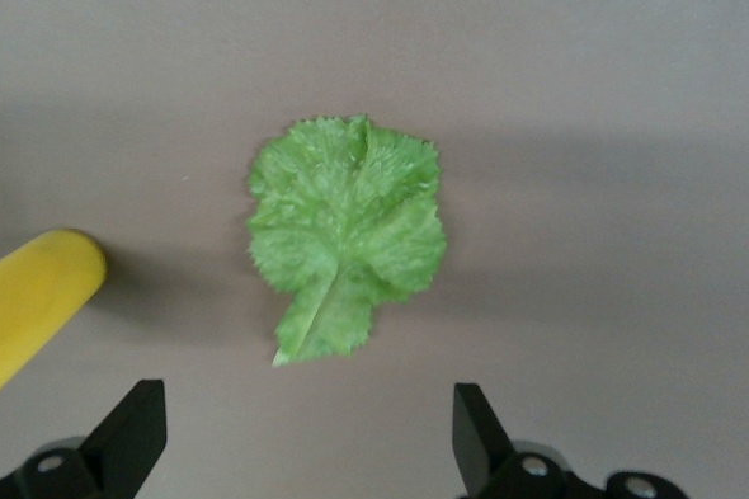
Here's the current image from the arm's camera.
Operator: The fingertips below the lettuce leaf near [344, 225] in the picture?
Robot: Yes.
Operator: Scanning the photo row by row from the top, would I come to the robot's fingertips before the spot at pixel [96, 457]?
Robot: Yes.
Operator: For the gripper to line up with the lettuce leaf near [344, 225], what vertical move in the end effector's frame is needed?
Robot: Go 4.0 cm up.
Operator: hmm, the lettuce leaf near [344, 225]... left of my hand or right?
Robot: Should be right.
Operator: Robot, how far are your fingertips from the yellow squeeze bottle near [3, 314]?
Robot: My estimate: 15.3 cm.
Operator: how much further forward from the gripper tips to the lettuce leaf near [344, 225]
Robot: Roughly 12.5 cm ahead of the tips.
